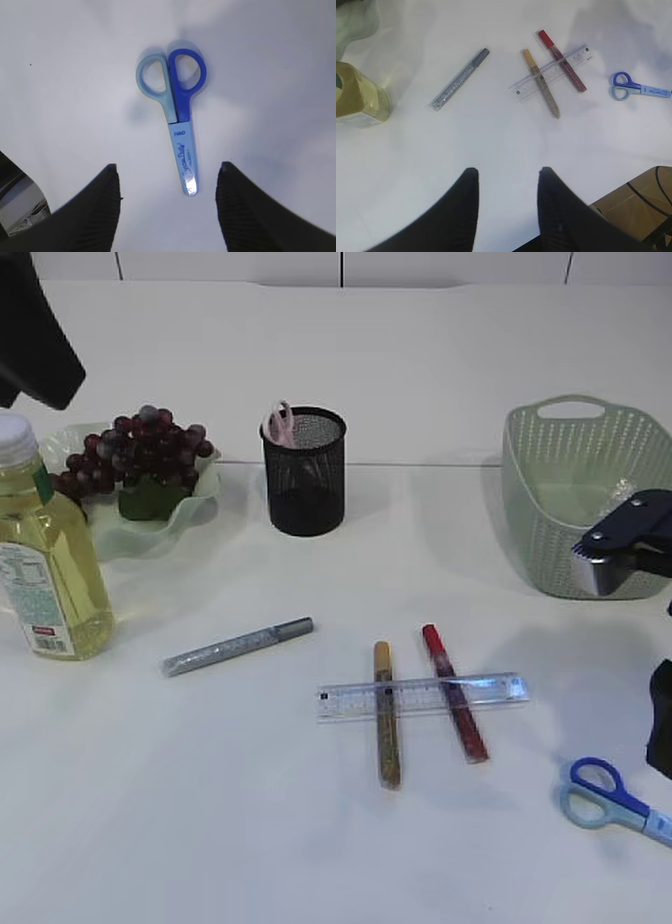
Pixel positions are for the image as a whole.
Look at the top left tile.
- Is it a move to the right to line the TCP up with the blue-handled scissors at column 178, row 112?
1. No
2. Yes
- 2
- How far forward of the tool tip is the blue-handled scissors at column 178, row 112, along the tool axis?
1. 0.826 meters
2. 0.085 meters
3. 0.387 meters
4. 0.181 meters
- 2
